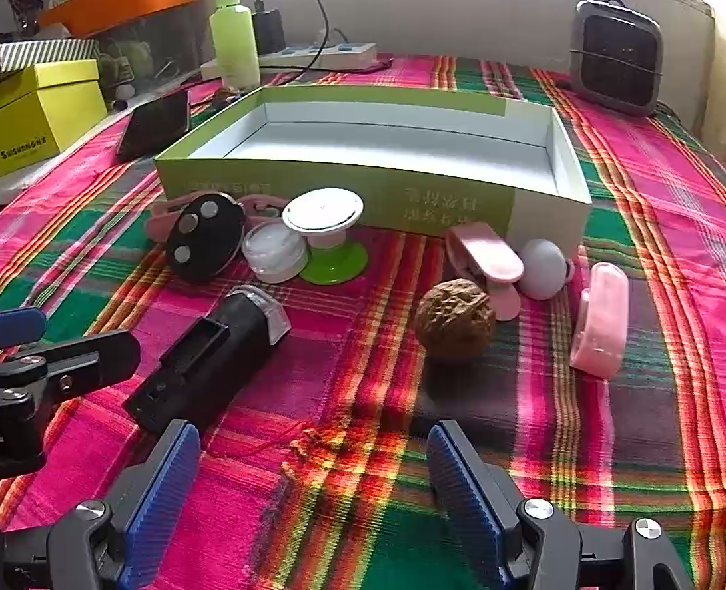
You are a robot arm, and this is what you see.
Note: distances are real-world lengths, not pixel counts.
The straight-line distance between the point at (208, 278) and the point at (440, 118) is 218 mm.
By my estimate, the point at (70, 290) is 192 mm from the camera.
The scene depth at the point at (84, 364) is 103 mm.
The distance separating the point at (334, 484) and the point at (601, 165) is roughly 300 mm.
